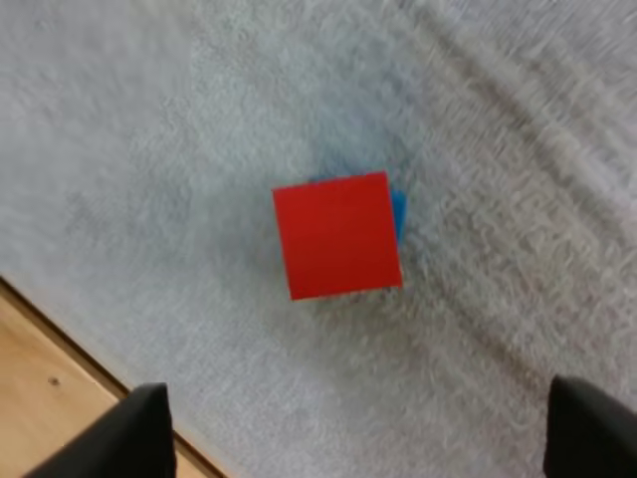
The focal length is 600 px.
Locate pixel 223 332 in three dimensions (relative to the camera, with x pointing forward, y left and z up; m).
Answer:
(0.285, 0.048, -0.039)

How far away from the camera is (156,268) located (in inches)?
11.02

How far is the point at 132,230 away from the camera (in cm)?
27.6

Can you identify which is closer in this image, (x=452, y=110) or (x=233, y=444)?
(x=452, y=110)

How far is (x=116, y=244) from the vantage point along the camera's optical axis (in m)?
0.28

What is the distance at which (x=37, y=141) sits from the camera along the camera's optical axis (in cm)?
26.8

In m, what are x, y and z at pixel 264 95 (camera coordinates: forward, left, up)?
(0.262, 0.027, 0.066)

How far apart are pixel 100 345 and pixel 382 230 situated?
0.15 m

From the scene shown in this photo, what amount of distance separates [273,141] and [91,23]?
9.0 cm

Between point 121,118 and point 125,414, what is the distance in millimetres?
201

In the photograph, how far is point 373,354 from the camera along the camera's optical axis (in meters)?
0.29

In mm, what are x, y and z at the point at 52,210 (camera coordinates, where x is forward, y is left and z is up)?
(275, 123, 17)

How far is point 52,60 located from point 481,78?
0.600ft

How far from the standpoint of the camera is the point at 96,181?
0.27 metres

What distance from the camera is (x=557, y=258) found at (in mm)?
276

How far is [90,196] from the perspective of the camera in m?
0.27

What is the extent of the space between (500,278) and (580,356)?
0.178 ft

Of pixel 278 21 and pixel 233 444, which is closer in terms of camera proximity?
pixel 278 21

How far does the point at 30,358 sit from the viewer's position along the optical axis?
28.9 cm

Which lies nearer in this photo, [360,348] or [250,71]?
[250,71]

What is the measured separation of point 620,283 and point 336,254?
144 mm
